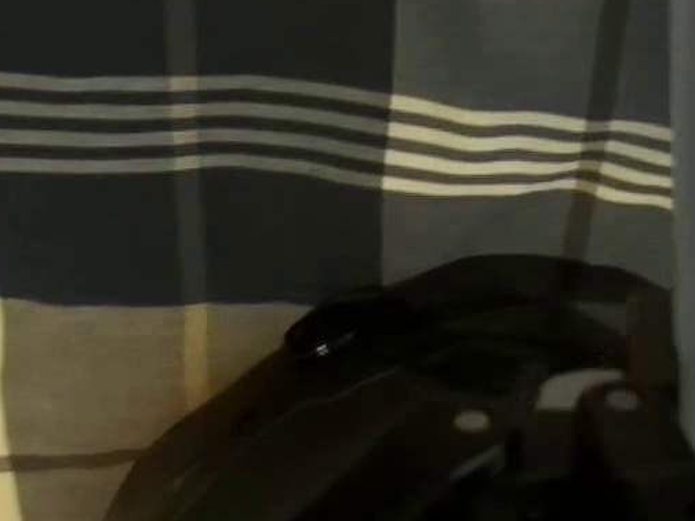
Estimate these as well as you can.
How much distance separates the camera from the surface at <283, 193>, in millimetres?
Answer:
409 mm.
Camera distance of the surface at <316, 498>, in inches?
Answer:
4.4 in.
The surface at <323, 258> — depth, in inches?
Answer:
16.6 in.
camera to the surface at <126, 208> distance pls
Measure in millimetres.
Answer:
422 mm.
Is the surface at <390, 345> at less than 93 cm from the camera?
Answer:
Yes.
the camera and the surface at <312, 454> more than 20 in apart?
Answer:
No.
